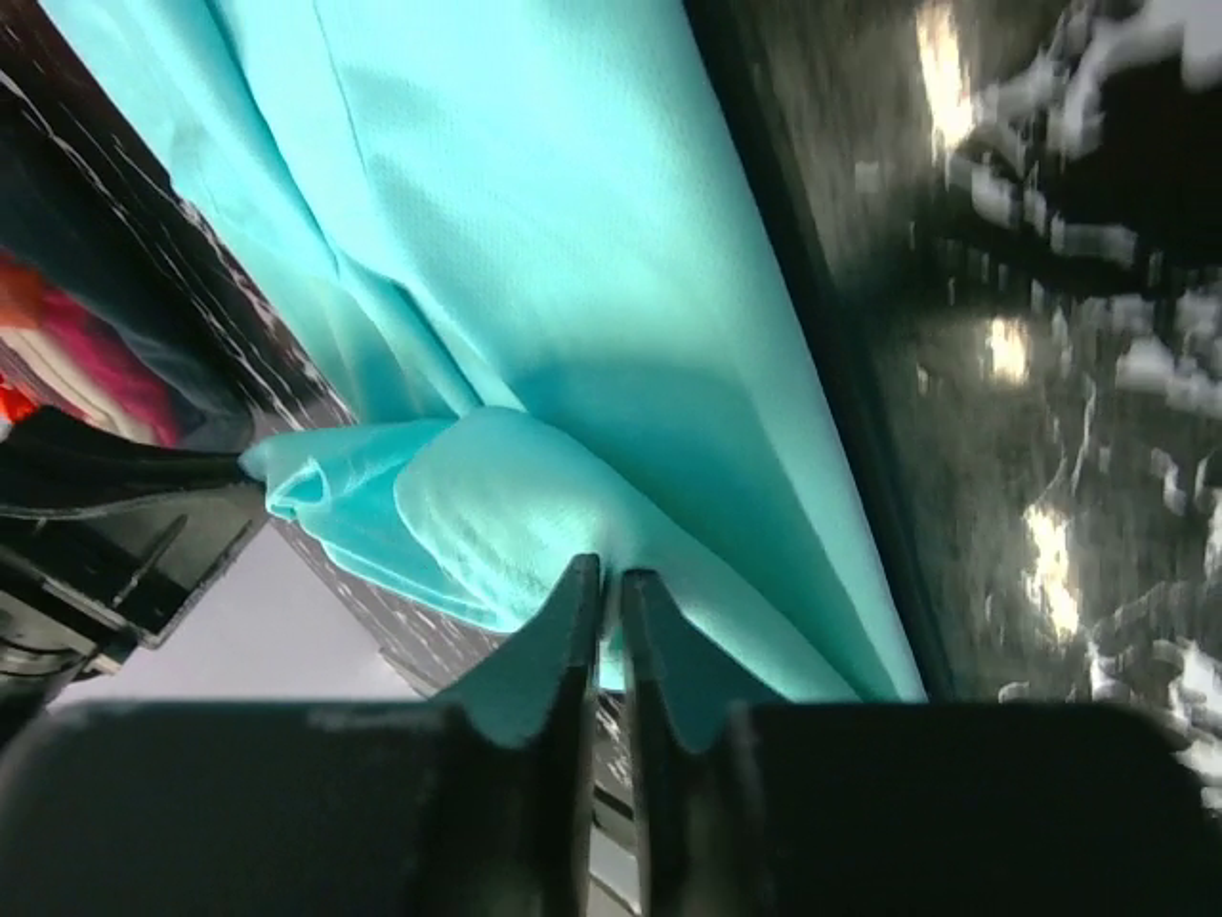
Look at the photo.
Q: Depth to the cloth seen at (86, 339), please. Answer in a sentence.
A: The cloth seen at (86, 339) lies at roughly 409 millimeters from the camera.
